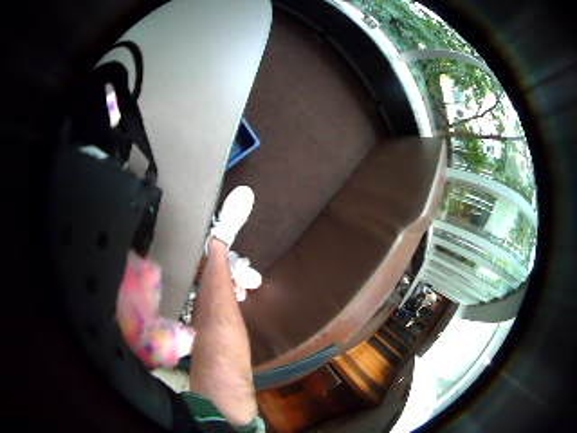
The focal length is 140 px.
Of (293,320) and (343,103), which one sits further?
(343,103)

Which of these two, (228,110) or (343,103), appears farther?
(343,103)

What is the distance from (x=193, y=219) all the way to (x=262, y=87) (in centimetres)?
64.7

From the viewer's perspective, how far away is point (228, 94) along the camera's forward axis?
74mm

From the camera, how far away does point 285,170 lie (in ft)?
1.90

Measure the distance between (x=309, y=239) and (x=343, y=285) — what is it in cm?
28.1

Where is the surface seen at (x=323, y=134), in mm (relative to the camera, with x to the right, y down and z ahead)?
(148, -359, 598)

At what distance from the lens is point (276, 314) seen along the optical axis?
1.539 feet

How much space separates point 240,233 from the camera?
1.885ft

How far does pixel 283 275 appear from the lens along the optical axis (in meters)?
0.60

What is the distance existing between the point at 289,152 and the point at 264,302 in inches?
27.20

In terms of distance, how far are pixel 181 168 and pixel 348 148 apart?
0.76m

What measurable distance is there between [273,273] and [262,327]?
0.26 metres

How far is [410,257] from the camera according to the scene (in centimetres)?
43.2

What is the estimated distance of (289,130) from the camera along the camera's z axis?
1.775 feet

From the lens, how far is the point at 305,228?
2.241 ft

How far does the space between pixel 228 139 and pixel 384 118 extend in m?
1.10

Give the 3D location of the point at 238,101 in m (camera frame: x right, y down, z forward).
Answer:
(-0.040, -0.079, 0.080)

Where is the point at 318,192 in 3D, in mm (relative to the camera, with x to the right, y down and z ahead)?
(124, -81, 657)

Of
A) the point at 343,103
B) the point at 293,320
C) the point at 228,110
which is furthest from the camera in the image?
the point at 343,103

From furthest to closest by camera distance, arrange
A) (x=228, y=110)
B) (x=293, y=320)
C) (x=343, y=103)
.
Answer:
(x=343, y=103) > (x=293, y=320) > (x=228, y=110)

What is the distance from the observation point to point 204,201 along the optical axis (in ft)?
0.29

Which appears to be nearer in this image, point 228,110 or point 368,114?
point 228,110
